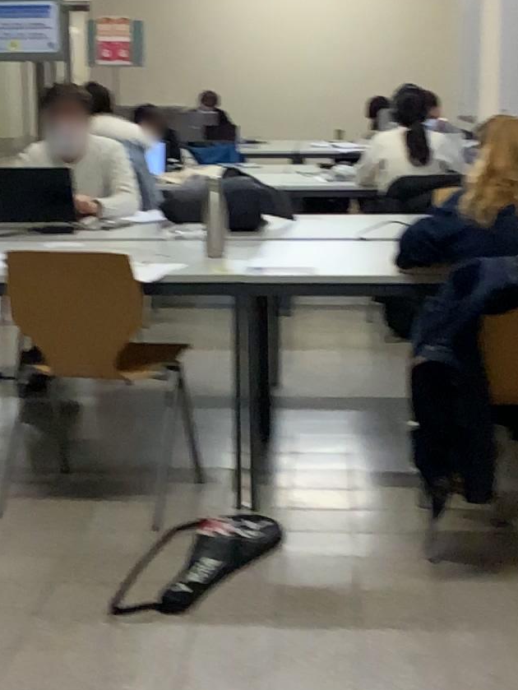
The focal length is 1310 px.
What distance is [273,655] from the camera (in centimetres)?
299

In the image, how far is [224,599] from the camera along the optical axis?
3290 millimetres

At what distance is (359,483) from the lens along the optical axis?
13.8ft

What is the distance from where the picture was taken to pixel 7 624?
316cm

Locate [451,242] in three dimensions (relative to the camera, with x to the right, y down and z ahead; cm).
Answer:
(54, -29, 362)

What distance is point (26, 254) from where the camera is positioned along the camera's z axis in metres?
3.86

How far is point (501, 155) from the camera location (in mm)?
3604

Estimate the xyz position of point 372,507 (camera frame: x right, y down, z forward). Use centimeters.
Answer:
(34, 48, 397)

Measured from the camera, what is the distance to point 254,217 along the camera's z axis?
4814 millimetres

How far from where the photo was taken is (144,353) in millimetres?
4239

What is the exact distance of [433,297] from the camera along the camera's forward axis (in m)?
3.58
